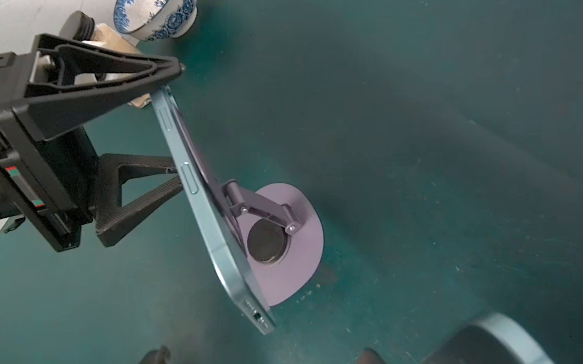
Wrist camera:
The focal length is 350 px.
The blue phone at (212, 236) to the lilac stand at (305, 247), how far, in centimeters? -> 12.6 centimeters.
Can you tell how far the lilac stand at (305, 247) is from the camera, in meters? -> 0.256 meters.
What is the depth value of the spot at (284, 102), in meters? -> 0.311 meters.
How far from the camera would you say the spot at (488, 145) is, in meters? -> 0.225 meters.
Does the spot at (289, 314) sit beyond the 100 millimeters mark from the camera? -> Yes.
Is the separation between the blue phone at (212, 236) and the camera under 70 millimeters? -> No.
